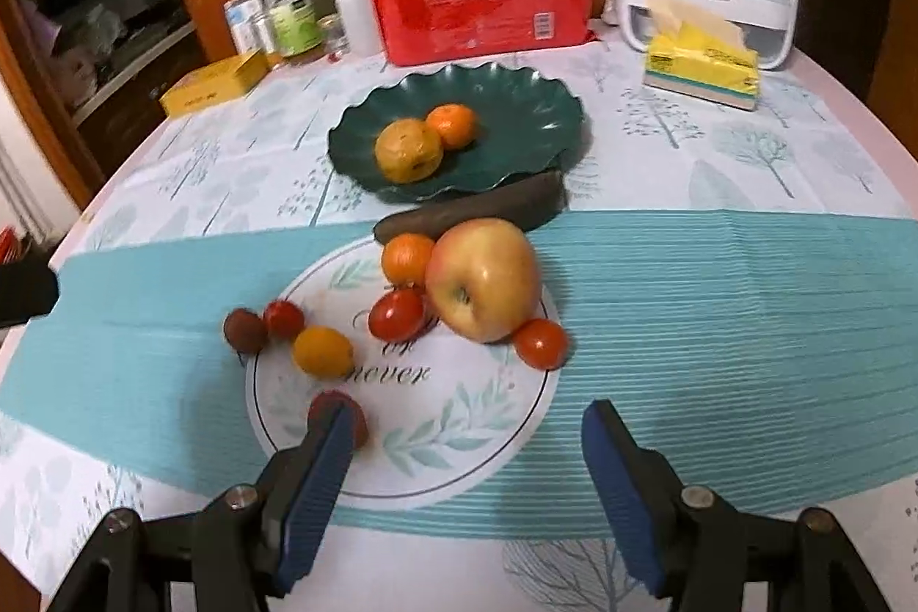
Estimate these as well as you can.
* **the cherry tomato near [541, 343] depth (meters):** 0.23
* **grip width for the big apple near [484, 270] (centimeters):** 6
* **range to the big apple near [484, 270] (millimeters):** 219
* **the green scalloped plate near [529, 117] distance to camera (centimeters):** 41
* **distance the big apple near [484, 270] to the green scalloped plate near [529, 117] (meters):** 0.25
